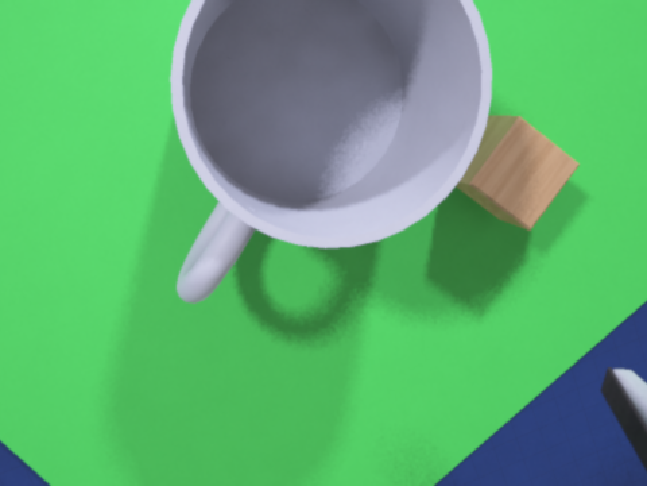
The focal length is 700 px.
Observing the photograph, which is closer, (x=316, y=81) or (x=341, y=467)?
(x=316, y=81)

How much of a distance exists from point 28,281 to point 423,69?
0.563 ft

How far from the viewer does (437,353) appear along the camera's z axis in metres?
0.306

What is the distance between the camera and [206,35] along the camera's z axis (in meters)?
0.263

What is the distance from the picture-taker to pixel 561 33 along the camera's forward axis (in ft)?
0.947

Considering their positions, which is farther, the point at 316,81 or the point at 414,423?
the point at 414,423

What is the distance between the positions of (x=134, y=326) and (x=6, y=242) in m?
0.060

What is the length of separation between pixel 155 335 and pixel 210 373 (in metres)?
0.028

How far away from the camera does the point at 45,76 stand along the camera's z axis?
260 millimetres

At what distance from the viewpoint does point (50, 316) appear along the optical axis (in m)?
0.277

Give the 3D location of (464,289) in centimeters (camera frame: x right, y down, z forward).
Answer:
(6.0, 2.0, 30.3)

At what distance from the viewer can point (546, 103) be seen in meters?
0.293

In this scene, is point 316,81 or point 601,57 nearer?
point 316,81

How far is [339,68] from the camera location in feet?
0.896

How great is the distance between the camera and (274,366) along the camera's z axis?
296mm

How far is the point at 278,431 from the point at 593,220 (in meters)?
0.162

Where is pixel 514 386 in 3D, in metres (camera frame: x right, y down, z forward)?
(0.084, 0.064, 0.315)
